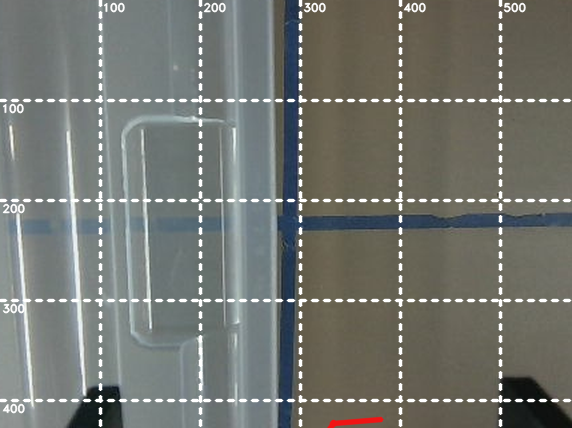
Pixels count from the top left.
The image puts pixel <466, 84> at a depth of 43 cm.
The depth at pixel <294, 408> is 46 cm.
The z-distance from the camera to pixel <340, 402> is 47 cm.
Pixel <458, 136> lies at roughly 43 cm from the camera.
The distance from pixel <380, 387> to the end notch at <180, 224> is 19 cm.
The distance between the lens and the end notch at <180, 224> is 42 cm.
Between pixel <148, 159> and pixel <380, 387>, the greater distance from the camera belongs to pixel <380, 387>.
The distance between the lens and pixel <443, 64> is 42 cm.
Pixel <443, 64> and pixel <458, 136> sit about 5 cm from each other.
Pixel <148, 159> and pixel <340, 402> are 23 cm apart.
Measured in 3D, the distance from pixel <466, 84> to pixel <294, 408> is 26 cm.
